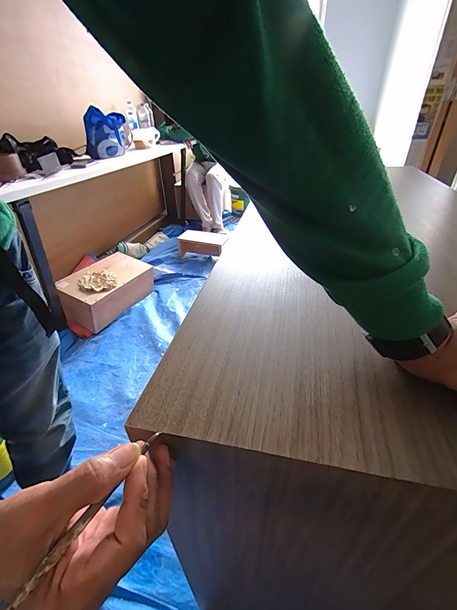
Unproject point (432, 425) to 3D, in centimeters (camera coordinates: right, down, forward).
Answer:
(16.6, 9.7, 23.1)

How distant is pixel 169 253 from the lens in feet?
7.247

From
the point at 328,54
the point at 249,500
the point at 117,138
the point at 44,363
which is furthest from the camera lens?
the point at 117,138

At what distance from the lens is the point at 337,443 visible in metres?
0.220

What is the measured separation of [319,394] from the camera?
257mm

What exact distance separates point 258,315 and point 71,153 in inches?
59.85

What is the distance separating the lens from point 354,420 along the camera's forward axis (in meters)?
0.236

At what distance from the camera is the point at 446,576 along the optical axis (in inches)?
10.67

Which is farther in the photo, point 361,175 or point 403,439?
point 403,439

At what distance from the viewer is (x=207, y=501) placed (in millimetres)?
290

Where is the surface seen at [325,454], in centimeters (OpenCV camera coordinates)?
(7.2, 11.2, 21.3)

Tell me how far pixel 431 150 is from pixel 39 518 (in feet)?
6.452

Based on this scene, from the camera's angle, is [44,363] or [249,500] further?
[44,363]

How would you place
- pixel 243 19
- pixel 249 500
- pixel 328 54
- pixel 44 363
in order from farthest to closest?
pixel 44 363
pixel 249 500
pixel 328 54
pixel 243 19

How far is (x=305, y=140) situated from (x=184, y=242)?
2.089 meters

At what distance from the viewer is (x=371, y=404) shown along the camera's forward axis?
0.248 meters

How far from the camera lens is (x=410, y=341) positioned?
23.3cm

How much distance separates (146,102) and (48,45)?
2.428 ft

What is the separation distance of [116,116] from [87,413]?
151.7 centimetres

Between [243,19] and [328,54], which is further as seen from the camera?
[328,54]

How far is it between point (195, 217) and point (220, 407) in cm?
254.0

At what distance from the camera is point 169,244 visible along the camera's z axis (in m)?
2.297

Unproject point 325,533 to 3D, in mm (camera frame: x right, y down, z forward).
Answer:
(92, 216, 270)
